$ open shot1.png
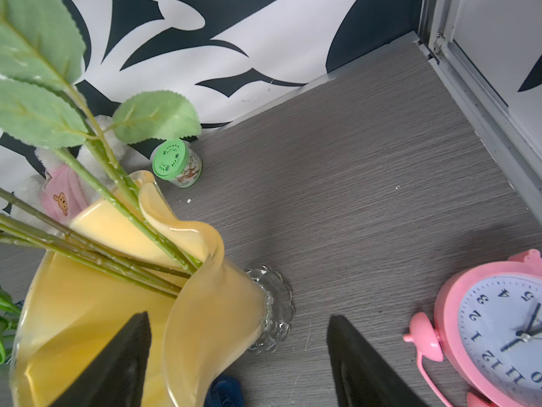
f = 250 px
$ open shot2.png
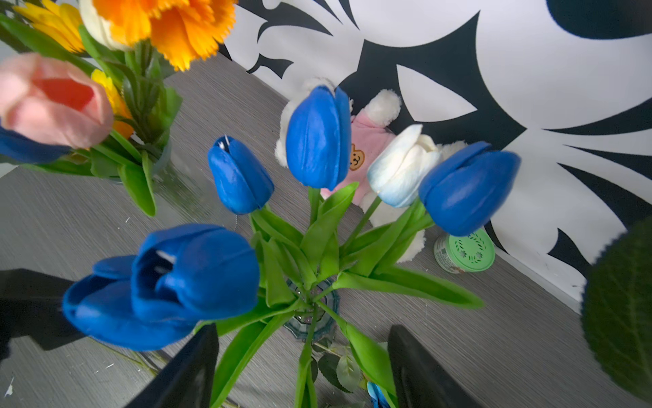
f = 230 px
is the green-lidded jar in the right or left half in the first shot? Left
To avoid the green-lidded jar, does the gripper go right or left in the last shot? Left
